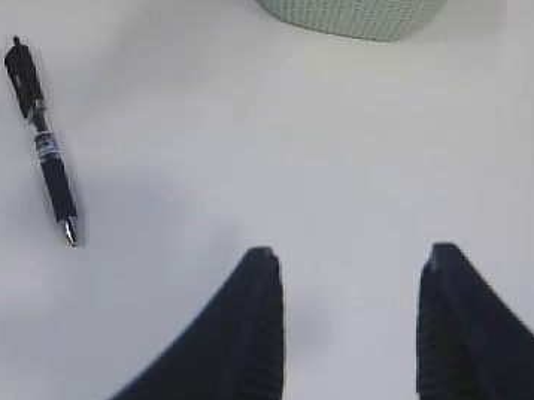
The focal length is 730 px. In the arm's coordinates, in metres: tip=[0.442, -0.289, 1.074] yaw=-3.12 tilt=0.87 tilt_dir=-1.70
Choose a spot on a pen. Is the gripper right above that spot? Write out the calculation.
Pen: pixel (18, 60)
Spot straight below the gripper: (241, 397)
Gap right in the picture: about -0.146 m
Gap up in the picture: about 0.196 m
Picture right, in the arm's axes = (cos(yaw), sin(yaw)) = (cos(-3.12), sin(-3.12)) = (-1.000, -0.022)
Picture up, in the arm's axes = (-sin(yaw), cos(yaw)) = (0.022, -1.000)
Move = gap right * picture right + gap up * picture up = -0.146 * (-1.000, -0.022) + 0.196 * (0.022, -1.000) = (0.150, -0.193) m
New position = tip + move = (0.442, -0.289) + (0.150, -0.193) = (0.592, -0.482) m
Distance to move = sqrt(0.150^2 + (-0.193)^2) = 0.244 m
Lined up (within 0.02 m)? 0.244 >= 0.02, so no
